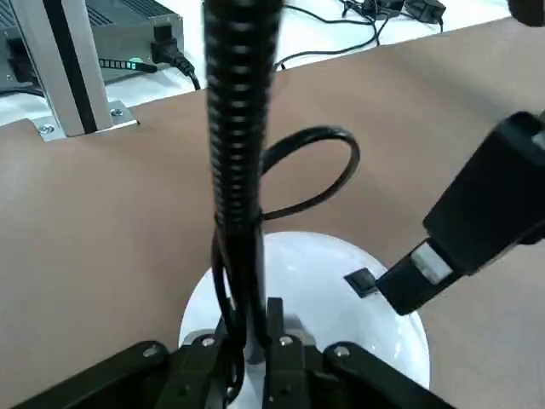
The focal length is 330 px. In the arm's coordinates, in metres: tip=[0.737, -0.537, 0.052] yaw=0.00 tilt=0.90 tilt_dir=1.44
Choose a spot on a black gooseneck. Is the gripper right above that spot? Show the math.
Black gooseneck: at (238, 128)
Spot straight below the gripper: (247, 350)
Gap right in the image ≈ -0.015 m
Gap up in the image ≈ -0.020 m, ignoring height (the point only appears above the landing spot because of the viewpoint)
Image right, in the arm's axes = (cos(yaw), sin(yaw)) = (cos(0.00), sin(0.00)) = (1.000, 0.000)
Image up, in the arm's axes = (-sin(yaw), cos(yaw)) = (0.000, 1.000)
Move = gap right × image right + gap up × image up = -0.015 × (1.000, 0.000) + (-0.020) × (0.000, 1.000) = (-0.015, -0.020) m
Target = tip + move = (0.737, -0.537) + (-0.015, -0.020) = (0.722, -0.557) m
Distance to move = √((-0.015)² + (-0.020)²) = 0.025 m
Lined up (within 0.02 m)? 0.025 ≥ 0.02, so no
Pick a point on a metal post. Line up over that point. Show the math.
Metal post: at (60, 68)
Spot straight below the gripper: (247, 350)
Gap right in the image ≈ -0.153 m
Gap up in the image ≈ 0.164 m
Image right, in the arm's axes = (cos(yaw), sin(yaw)) = (cos(0.00), sin(0.00)) = (1.000, 0.000)
Image up, in the arm's axes = (-sin(yaw), cos(yaw)) = (0.000, 1.000)
Move = gap right × image right + gap up × image up = -0.153 × (1.000, 0.000) + 0.164 × (0.000, 1.000) = (-0.153, 0.164) m
Target = tip + move = (0.737, -0.537) + (-0.153, 0.164) = (0.584, -0.373) m
Distance to move = √((-0.153)² + 0.164²) = 0.224 m
Lined up before moving (within 0.02 m)? 0.224 ≥ 0.02, so no
